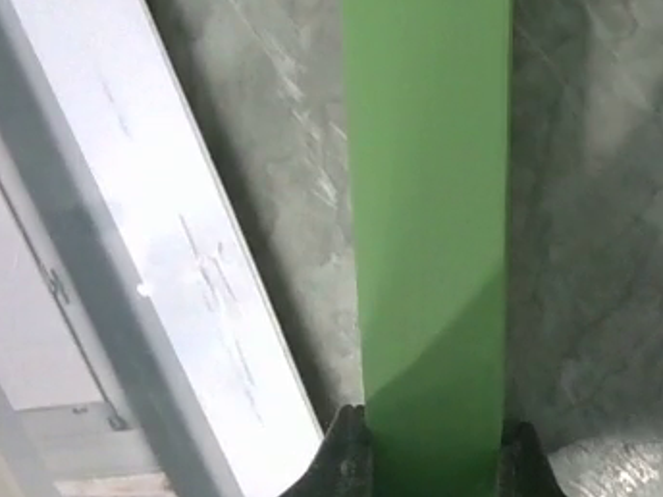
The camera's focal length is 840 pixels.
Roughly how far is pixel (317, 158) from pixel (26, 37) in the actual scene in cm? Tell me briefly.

Around 5.8 cm, point to point.

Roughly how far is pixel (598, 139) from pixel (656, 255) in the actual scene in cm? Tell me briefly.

Around 2.0 cm, point to point.

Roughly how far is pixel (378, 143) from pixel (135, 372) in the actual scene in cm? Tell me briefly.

Around 9.8 cm, point to point.

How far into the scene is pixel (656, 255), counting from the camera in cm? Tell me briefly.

The camera is 12.2 cm from pixel (656, 255).

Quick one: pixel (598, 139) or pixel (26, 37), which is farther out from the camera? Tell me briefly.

Pixel (26, 37) sits farther back.

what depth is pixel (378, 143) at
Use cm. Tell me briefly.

Close to 11.0 cm.

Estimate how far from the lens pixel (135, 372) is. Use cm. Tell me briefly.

It's roughly 18.7 cm from the lens.

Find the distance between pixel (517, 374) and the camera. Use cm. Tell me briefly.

It's roughly 14.2 cm from the lens.

